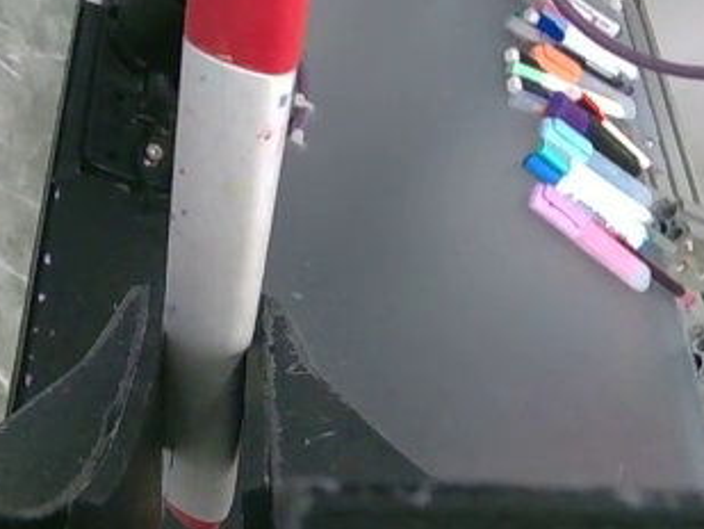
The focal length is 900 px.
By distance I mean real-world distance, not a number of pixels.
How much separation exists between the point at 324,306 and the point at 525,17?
38.8cm

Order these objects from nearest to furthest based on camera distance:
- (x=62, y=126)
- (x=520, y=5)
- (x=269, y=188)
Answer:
(x=269, y=188)
(x=62, y=126)
(x=520, y=5)

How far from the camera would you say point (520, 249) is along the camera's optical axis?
64.4 centimetres

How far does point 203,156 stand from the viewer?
4.03 inches

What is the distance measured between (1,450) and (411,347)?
46.6 centimetres

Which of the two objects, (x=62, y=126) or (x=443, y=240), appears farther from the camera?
(x=443, y=240)

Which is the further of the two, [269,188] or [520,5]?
[520,5]

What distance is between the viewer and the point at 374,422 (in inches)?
19.71

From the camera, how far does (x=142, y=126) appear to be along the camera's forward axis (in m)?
0.48

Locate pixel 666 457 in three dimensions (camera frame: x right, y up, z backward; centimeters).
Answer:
(21.2, -13.0, -64.1)

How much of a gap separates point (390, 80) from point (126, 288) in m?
0.28

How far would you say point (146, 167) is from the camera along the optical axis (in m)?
0.47

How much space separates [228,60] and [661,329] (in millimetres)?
661

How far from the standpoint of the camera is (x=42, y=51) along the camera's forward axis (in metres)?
0.47

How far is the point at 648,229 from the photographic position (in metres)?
0.74

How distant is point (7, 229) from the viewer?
41.8 centimetres

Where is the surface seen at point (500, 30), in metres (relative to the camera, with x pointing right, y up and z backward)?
(0.123, 0.197, -0.755)

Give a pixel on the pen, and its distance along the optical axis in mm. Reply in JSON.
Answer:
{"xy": [222, 178], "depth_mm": 104}
